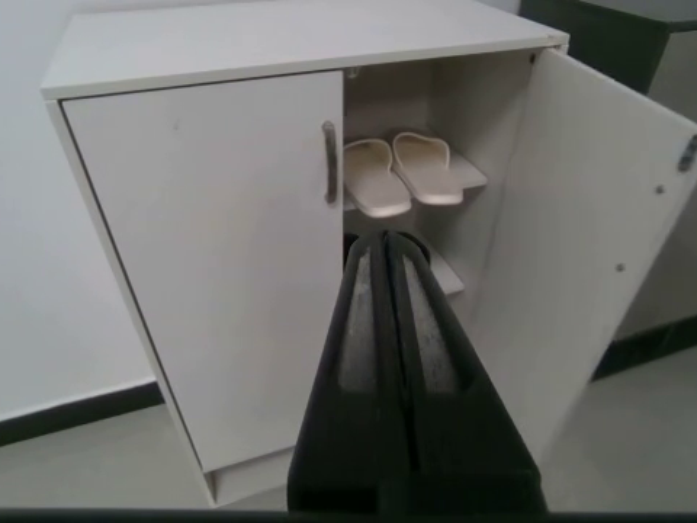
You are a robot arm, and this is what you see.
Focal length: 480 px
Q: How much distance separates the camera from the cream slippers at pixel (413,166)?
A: It's 22.5 inches away.
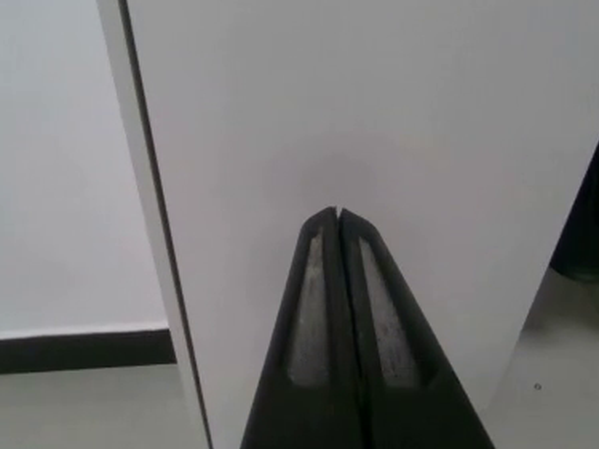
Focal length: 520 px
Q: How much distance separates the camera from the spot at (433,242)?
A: It's 10.2 inches away.
